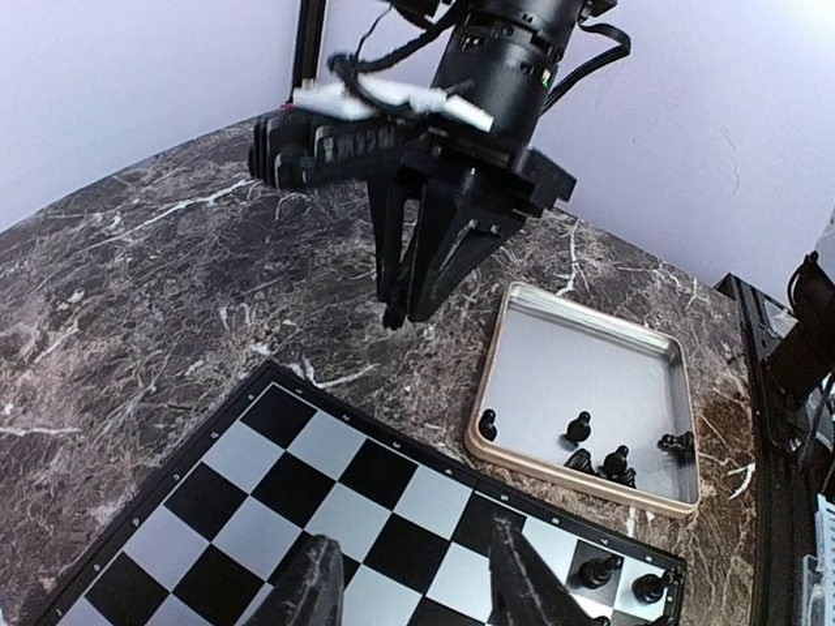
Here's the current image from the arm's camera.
To line up with the tray at pixel x=564, y=359, the gripper must shift right.
To reach the board at pixel x=288, y=466, the hand has to go left.
For the fingertips to be even with the tray at pixel x=564, y=359, the arm must advance 225 millimetres.
